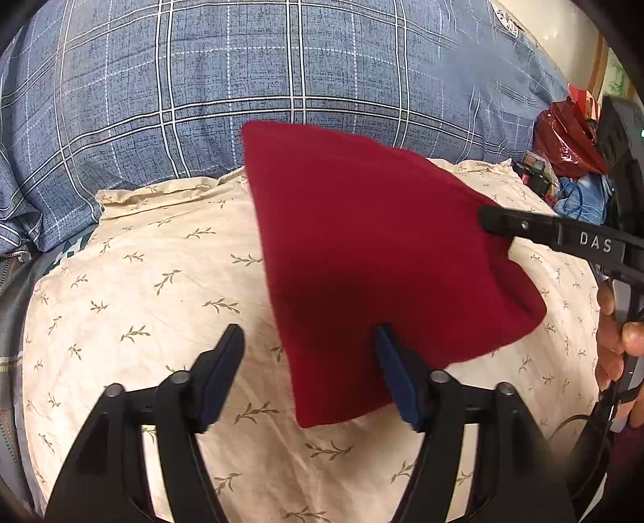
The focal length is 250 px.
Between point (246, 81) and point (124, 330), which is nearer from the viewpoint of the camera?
point (124, 330)

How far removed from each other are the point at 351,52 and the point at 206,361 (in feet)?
1.13

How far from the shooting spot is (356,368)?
0.12 m

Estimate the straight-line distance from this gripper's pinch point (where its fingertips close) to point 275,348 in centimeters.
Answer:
3.1

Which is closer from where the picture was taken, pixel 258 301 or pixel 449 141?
pixel 258 301

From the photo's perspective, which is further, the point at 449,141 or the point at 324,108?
the point at 449,141

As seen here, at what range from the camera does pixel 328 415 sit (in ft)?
0.38

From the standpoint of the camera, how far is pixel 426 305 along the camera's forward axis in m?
0.13

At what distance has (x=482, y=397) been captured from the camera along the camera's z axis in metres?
0.06

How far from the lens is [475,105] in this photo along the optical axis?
0.29 metres

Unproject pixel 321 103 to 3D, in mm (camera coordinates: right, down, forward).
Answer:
(13, -191, 252)

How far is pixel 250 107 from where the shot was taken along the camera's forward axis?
0.23 meters

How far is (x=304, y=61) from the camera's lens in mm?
219

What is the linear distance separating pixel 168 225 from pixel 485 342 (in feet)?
0.91

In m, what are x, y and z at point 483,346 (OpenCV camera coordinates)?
(0.118, 0.057, 0.132)

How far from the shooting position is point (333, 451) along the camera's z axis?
0.355ft

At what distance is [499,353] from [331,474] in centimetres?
15.2

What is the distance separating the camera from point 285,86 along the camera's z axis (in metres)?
0.23

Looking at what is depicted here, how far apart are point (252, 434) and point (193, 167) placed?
0.27 meters

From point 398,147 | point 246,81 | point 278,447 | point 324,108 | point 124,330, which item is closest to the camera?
point 278,447

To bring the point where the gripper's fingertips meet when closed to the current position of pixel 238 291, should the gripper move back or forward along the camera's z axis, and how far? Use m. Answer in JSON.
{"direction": "forward", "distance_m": 0.036}

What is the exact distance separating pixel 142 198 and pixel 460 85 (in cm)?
49.1

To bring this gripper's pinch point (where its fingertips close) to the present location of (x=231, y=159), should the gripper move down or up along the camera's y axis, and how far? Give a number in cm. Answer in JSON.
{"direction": "up", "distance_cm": 15.7}

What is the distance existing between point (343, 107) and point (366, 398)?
30.3 centimetres

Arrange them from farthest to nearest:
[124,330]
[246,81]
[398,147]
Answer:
1. [398,147]
2. [246,81]
3. [124,330]

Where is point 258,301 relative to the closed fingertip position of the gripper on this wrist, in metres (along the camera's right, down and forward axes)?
(-0.035, -0.009, 0.033)

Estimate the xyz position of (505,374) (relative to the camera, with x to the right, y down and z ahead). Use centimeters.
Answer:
(15.2, 8.6, 13.4)
